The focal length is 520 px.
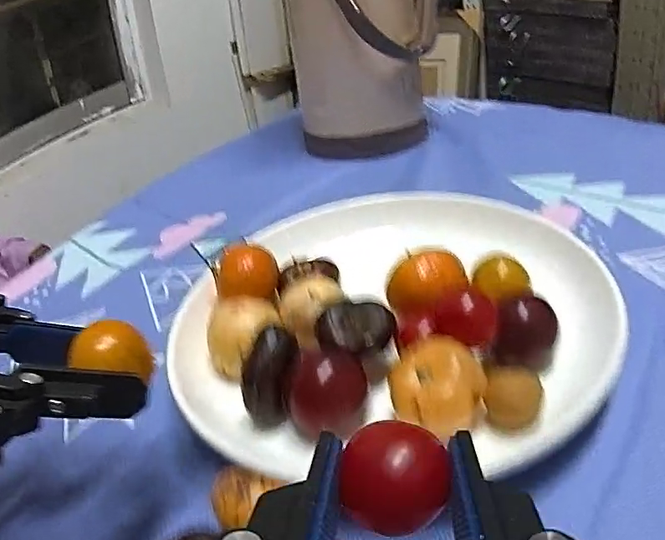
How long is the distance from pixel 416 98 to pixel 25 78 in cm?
121.8

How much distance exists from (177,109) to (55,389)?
4.932 ft

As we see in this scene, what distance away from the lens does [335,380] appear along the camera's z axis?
22.7 cm

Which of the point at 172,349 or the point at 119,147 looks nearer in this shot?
the point at 172,349

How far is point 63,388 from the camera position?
16.0cm

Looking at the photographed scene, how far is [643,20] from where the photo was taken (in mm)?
1078

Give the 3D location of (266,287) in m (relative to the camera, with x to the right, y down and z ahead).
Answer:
(-0.040, 0.010, 0.310)

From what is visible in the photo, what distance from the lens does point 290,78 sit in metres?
1.790

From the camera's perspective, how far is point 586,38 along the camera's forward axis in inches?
47.21

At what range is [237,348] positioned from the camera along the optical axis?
272mm

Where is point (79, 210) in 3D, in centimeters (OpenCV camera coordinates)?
(-71.8, -18.1, 132.4)

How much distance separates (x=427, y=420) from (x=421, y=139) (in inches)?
17.81

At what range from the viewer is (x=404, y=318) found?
10.90 inches

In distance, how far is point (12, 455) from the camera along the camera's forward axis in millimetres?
269

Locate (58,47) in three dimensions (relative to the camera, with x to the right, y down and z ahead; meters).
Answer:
(-0.822, -0.672, 1.268)

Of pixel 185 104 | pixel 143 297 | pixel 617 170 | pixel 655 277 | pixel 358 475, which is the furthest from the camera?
pixel 185 104

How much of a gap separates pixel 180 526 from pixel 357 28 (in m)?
0.481

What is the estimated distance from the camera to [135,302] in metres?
0.400

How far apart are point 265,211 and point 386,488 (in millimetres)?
423

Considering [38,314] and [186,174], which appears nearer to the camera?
[38,314]

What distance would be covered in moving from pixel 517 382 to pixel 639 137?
50.0 centimetres

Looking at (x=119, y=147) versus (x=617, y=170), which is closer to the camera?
(x=617, y=170)

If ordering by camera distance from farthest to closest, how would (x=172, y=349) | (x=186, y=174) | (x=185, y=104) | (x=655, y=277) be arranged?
1. (x=185, y=104)
2. (x=186, y=174)
3. (x=655, y=277)
4. (x=172, y=349)
